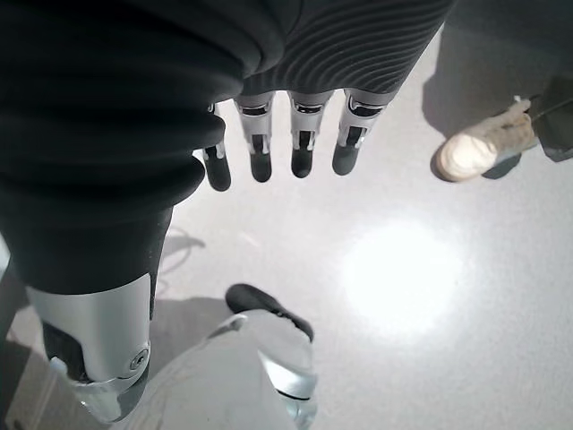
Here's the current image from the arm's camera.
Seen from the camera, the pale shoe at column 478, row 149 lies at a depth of 53.1 cm.
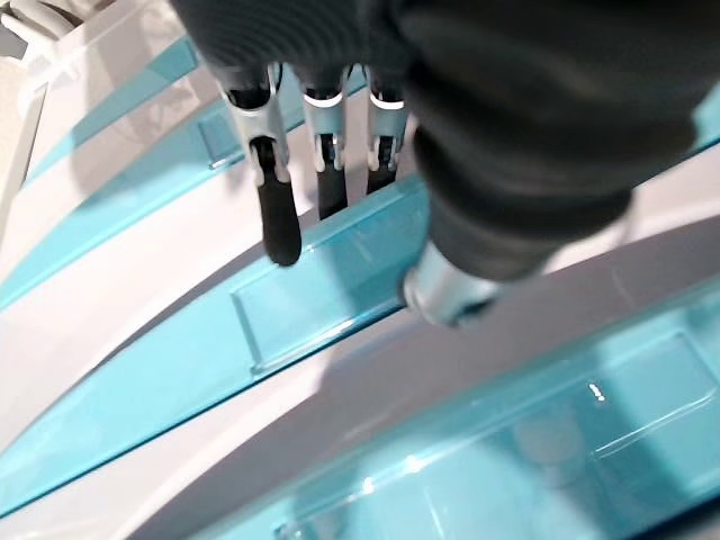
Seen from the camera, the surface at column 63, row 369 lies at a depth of 23.0 cm.
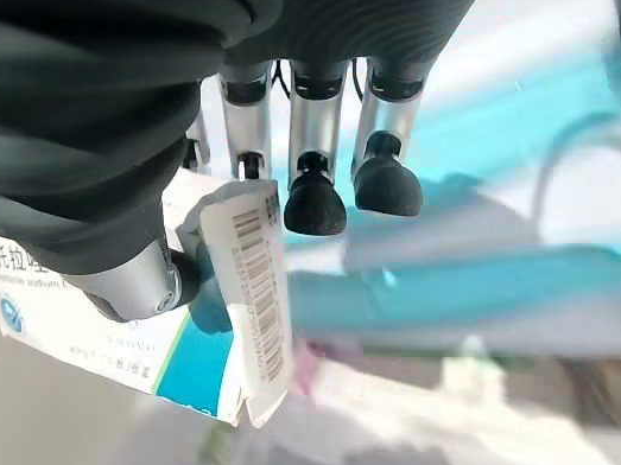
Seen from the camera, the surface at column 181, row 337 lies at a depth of 10.3 cm.
